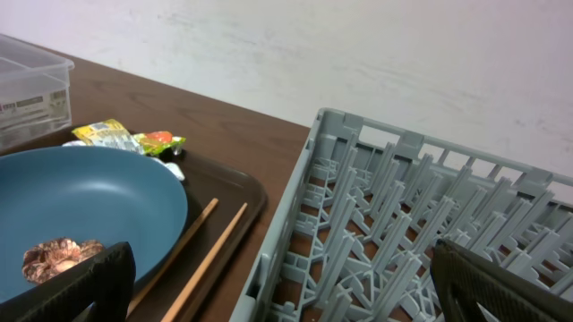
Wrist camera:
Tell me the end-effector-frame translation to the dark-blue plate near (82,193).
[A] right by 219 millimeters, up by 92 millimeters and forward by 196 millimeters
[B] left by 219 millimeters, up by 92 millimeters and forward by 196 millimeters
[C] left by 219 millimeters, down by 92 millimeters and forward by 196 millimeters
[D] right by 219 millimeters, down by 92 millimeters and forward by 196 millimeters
C
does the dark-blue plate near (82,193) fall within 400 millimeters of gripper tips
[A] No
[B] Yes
B
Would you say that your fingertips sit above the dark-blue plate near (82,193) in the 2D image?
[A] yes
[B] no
B
